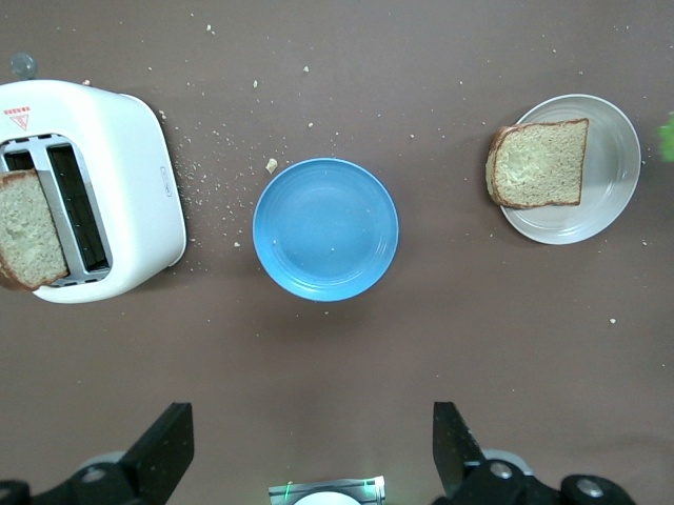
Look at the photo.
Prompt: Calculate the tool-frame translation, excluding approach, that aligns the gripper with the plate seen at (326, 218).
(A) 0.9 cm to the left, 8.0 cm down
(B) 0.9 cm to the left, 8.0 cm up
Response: (B)

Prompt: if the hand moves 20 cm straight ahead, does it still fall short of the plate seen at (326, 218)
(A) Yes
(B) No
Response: (A)

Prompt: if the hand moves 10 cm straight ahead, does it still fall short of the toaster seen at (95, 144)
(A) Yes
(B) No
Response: (A)

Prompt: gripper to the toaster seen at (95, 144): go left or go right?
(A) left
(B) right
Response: (A)

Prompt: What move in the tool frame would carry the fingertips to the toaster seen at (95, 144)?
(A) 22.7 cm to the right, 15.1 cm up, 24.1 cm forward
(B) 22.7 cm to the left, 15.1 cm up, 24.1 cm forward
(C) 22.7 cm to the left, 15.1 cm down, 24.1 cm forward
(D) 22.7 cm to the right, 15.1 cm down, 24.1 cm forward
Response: (B)

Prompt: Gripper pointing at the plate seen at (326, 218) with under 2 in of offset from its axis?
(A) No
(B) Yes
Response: (A)

